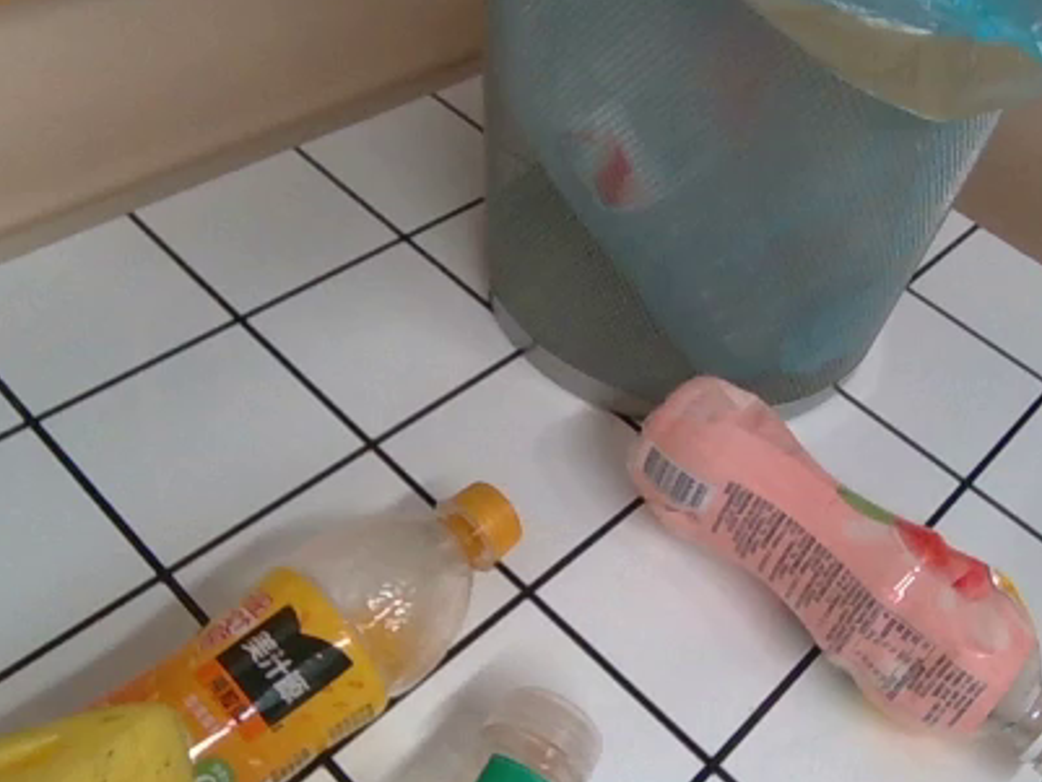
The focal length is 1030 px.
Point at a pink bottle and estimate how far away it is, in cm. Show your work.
Position in the image: (918, 619)
Opposite edges: (824, 648), (913, 526)
Apparent span = √((913 − 824)² + (648 − 526)²) = 151 px
Actual span ≈ 5.7 cm
Distance from the camera = focal length × actual span / apparent span = 1030 × 5.7 / 151 = 38.9 cm
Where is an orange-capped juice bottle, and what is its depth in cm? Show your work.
Position in the image: (339, 627)
Opposite edges: (268, 572), (377, 711)
Apparent span = √((377 − 268)² + (711 − 572)²) = 177 px
Actual span ≈ 5.9 cm
Distance from the camera = focal length × actual span / apparent span = 1030 × 5.9 / 177 = 34.3 cm
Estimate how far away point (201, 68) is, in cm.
55.8
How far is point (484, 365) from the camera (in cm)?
49.9
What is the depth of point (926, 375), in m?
0.55
